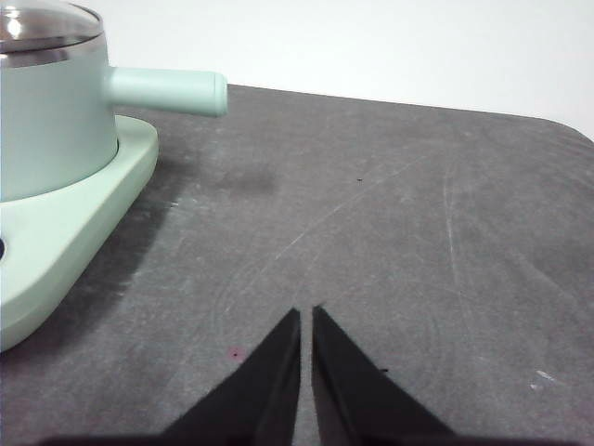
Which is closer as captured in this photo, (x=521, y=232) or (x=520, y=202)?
(x=521, y=232)

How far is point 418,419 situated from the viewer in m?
0.07

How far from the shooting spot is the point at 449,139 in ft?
1.89

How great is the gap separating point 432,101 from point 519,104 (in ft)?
0.46

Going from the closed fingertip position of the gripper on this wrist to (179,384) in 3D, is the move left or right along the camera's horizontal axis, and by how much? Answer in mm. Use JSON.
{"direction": "left", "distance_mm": 69}

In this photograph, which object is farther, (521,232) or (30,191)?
(521,232)

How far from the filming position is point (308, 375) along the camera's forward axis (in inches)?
9.52

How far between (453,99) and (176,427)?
0.71 meters

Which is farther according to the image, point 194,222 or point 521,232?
point 521,232

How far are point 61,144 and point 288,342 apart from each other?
9.38 inches

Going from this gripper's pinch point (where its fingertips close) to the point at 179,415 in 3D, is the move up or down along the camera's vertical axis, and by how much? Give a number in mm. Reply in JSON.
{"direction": "down", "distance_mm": 70}

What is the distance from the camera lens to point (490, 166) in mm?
513

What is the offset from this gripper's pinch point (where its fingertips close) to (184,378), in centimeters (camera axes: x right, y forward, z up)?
(-6.8, 11.0, -5.8)

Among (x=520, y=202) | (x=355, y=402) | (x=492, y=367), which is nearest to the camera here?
(x=355, y=402)

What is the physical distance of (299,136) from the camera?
1.756ft

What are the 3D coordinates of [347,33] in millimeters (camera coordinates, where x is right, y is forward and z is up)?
(66, 639, 286)

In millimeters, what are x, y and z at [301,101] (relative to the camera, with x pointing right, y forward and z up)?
(-5, 646, 185)

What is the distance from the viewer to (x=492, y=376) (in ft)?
0.84

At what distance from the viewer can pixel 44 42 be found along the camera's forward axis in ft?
0.77

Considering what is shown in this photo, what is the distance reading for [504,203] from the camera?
440 millimetres

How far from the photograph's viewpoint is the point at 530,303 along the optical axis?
1.026 feet

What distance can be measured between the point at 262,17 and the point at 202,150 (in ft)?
0.93

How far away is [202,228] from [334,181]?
0.16 m

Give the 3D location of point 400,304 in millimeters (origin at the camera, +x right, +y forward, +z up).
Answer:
(68, 299, -59)

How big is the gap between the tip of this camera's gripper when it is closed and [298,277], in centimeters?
18.9

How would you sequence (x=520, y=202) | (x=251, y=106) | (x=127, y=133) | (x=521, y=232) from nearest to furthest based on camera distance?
(x=127, y=133)
(x=521, y=232)
(x=520, y=202)
(x=251, y=106)

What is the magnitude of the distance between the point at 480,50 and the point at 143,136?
0.53 meters
